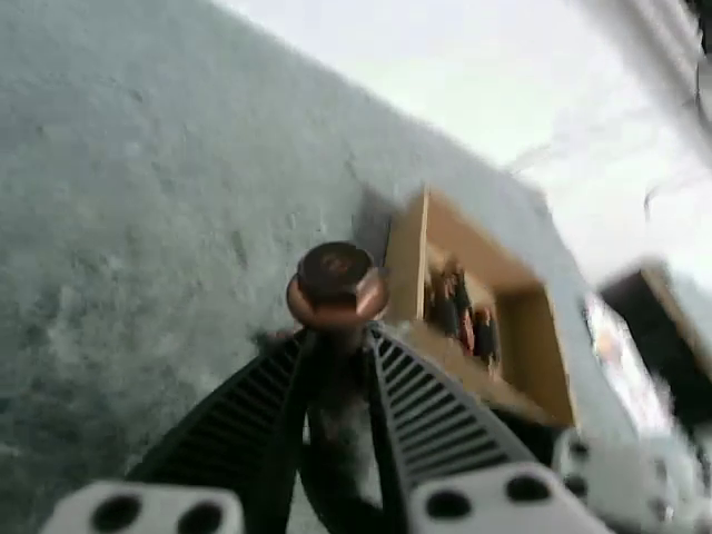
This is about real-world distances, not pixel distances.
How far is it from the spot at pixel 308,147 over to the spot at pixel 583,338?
38.1cm
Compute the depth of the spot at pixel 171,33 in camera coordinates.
35.2cm
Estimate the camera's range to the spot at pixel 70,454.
16.9cm
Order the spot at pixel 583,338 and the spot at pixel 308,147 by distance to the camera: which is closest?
the spot at pixel 308,147
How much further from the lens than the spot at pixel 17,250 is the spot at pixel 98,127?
6.4cm
